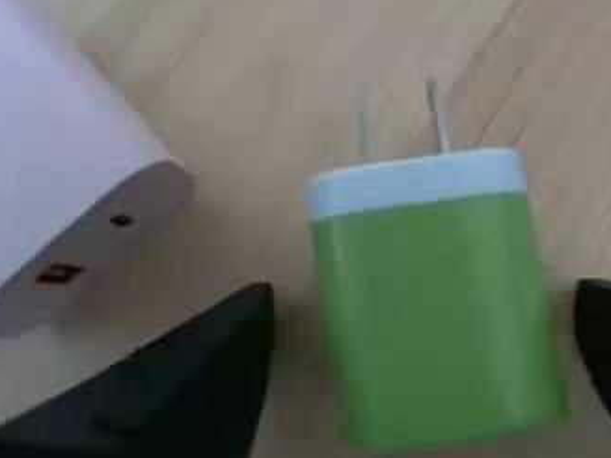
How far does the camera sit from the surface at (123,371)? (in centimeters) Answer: 7.5 cm
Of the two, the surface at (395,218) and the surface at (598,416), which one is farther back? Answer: the surface at (598,416)
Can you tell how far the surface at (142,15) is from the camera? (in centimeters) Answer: 12.6 cm
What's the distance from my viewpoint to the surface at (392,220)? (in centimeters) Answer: 8.2 cm
